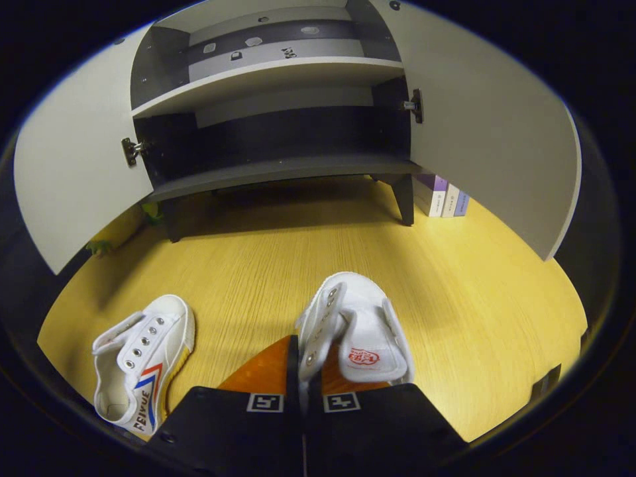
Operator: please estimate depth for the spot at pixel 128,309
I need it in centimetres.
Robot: The spot at pixel 128,309 sits about 23.0 centimetres away.
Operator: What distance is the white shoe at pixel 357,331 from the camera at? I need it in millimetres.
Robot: Maybe 121 millimetres.
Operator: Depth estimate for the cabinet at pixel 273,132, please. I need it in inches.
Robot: 19.6 inches from the camera.
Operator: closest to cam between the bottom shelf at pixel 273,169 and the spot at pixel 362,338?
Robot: It looks like the spot at pixel 362,338 is nearer.
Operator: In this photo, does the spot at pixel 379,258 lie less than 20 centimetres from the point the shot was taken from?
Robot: No
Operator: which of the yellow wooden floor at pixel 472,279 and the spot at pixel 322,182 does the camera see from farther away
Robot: The spot at pixel 322,182 is more distant.
